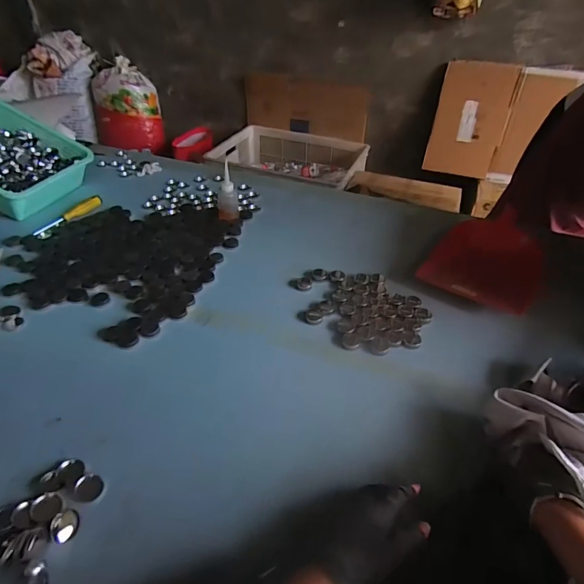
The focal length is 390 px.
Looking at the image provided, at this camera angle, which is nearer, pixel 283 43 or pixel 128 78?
pixel 283 43

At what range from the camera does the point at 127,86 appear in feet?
7.474

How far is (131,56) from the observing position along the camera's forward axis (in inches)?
91.08

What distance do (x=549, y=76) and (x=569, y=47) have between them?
0.410 feet

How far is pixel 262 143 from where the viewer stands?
233.3cm

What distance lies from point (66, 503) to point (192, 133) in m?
2.237

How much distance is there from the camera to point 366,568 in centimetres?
42.0

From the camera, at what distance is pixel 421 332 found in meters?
0.745

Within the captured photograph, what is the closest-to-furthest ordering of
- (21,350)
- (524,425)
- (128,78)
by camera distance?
1. (524,425)
2. (21,350)
3. (128,78)

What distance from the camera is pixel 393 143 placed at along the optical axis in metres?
2.071

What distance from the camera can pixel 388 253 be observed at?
3.334ft

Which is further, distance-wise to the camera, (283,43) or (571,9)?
(283,43)

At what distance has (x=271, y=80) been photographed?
7.068ft

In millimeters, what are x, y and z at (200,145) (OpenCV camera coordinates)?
(-568, -914, 2387)

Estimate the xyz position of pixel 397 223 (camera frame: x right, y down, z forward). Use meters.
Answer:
(0.312, -0.203, 1.140)

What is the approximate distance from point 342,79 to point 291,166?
1.768ft

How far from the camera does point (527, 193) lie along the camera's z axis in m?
1.244

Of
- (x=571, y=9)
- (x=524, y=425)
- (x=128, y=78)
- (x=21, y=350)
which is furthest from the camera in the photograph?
(x=128, y=78)

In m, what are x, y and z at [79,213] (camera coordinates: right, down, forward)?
(-0.567, -0.210, 1.025)

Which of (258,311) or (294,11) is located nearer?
(258,311)

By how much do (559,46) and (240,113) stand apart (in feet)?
5.186

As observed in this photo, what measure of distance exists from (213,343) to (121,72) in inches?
88.75

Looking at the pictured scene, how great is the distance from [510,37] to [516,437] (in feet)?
6.038
